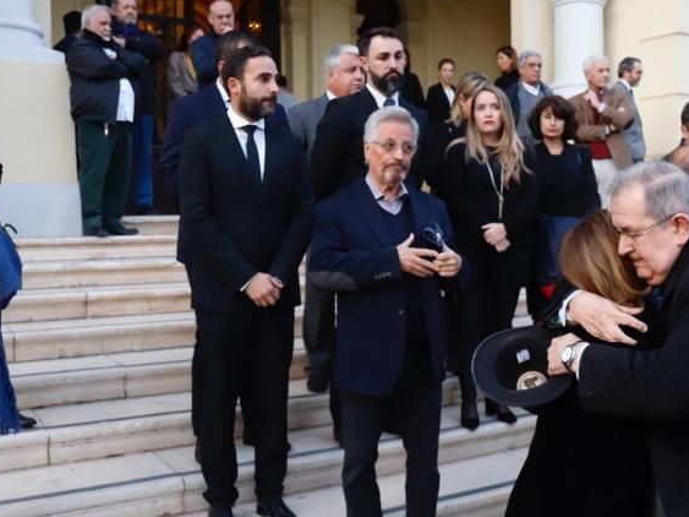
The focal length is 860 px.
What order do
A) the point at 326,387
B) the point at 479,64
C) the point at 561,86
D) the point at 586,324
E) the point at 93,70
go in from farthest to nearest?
the point at 479,64 → the point at 561,86 → the point at 93,70 → the point at 326,387 → the point at 586,324

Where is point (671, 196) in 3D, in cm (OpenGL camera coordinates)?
(80, 15, -206)

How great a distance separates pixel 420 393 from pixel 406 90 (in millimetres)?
5412

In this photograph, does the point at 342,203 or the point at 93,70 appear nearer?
the point at 342,203

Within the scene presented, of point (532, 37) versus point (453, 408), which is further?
point (532, 37)

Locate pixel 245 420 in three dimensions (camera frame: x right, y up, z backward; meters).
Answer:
(-0.46, -0.76, -3.99)

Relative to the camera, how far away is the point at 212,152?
3.63 metres

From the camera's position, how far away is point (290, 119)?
17.4 feet

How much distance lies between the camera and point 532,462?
231 cm

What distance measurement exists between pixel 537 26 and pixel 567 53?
1.72ft

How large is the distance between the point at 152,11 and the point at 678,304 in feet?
29.1

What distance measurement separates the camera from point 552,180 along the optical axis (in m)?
5.07

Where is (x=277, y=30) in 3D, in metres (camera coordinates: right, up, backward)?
(-0.82, 2.80, -10.68)

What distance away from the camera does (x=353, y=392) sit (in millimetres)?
3367

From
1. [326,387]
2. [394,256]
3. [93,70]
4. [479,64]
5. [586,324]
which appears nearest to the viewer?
[586,324]

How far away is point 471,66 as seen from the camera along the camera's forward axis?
467 inches

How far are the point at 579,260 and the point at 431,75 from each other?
955cm

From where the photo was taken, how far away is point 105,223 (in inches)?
253

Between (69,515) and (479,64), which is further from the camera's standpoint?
(479,64)

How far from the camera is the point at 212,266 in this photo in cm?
358

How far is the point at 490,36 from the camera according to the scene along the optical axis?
11914 millimetres

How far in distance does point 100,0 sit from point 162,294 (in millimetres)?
5168

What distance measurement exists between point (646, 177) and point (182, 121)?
2.92 meters
